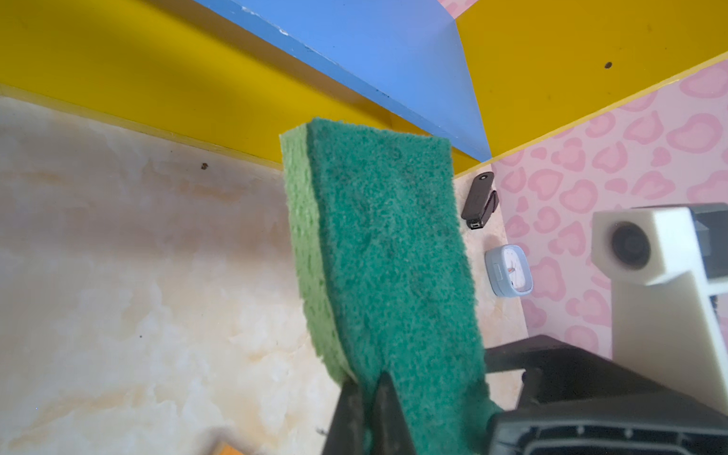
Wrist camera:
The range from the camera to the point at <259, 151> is 0.303 m.
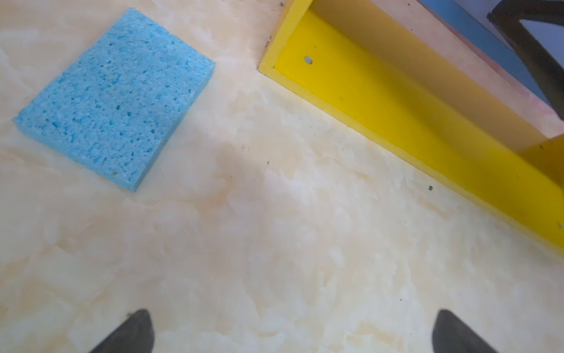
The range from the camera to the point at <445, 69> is 0.414 m.
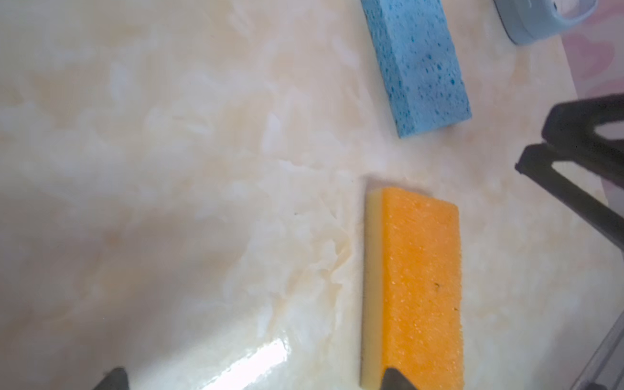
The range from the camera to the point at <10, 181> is 0.109 m.
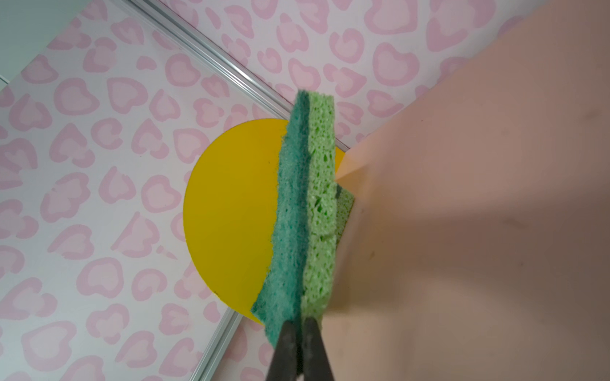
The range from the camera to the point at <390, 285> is 0.121 m.
